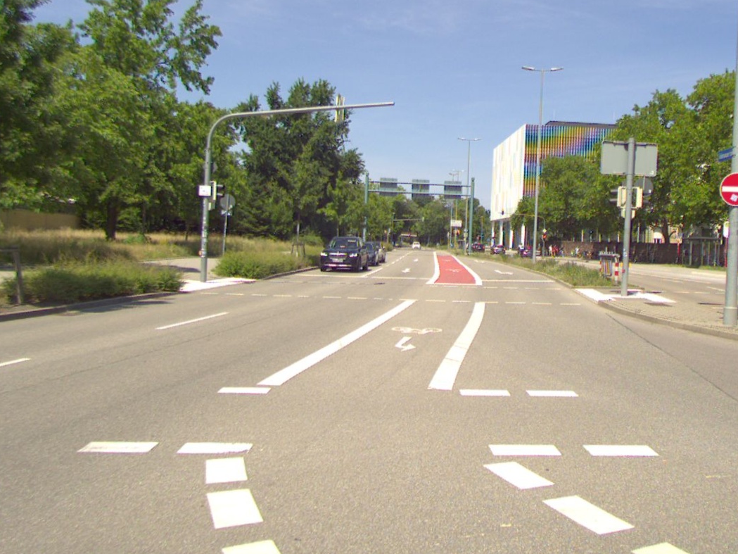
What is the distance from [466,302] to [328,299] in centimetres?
349

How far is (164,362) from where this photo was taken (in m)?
8.58

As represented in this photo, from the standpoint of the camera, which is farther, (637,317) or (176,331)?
(637,317)

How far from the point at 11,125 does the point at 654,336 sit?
12.1 m

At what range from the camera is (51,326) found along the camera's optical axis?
12012 millimetres

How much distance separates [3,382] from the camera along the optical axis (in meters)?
7.40

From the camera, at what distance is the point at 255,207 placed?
6921 cm

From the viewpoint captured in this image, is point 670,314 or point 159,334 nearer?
point 159,334

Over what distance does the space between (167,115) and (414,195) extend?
36.8 meters

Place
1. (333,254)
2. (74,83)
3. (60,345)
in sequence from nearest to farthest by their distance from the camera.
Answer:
(60,345)
(74,83)
(333,254)

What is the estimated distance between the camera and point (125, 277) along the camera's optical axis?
17.3 meters

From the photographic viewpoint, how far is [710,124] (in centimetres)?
6320

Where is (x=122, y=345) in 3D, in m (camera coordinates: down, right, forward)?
(0.91, -3.42, 10.01)

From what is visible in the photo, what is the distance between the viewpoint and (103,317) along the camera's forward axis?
43.7 feet

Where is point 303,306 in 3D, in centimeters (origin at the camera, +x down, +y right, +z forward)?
(64, -145, 1587)

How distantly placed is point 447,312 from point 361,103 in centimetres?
919

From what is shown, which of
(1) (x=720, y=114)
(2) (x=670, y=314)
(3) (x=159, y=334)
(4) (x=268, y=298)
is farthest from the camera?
(1) (x=720, y=114)

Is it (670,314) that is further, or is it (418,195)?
(418,195)

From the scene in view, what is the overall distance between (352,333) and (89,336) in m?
4.00

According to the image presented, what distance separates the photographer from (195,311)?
47.9 ft

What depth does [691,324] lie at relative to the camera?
12552 millimetres

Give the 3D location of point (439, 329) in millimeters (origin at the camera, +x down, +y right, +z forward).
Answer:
(877, 1231, 12038)

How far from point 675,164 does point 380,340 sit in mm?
61478
